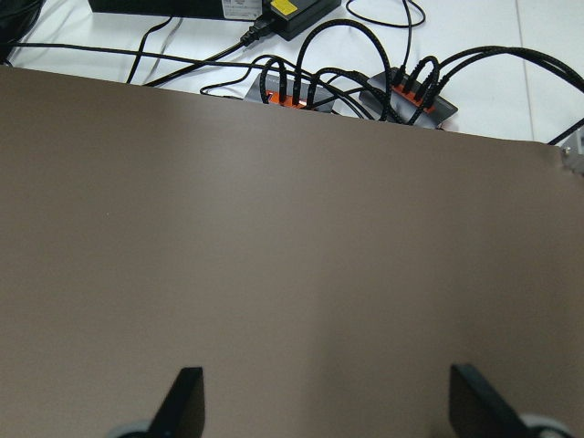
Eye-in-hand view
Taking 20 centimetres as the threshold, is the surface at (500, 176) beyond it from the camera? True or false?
true
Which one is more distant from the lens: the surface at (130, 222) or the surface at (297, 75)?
the surface at (297, 75)
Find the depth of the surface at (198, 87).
approx. 49.1 centimetres
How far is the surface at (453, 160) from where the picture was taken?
approx. 37.7 centimetres
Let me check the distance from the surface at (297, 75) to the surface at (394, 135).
approx. 11.8 centimetres
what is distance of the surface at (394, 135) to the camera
approx. 38.8 centimetres
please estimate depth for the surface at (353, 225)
approx. 34.4 centimetres
